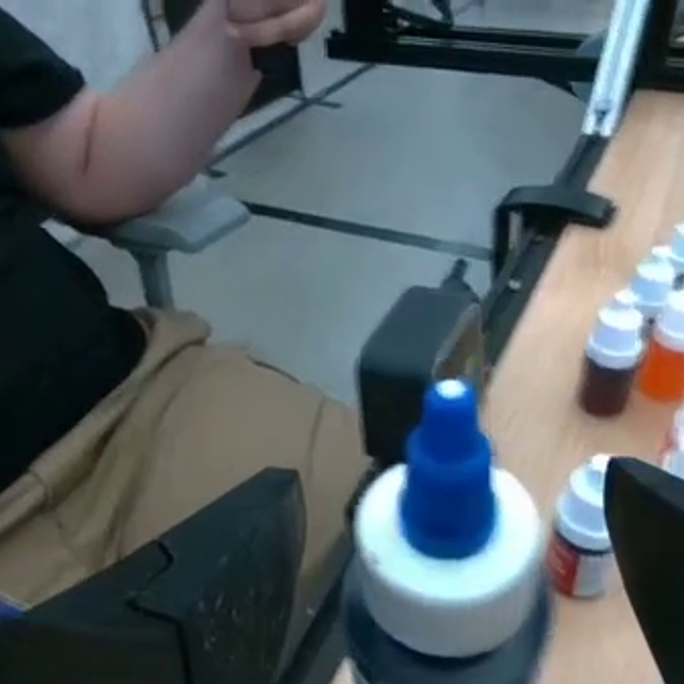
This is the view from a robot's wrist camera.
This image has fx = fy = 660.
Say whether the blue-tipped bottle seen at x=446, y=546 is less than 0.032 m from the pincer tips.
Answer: yes
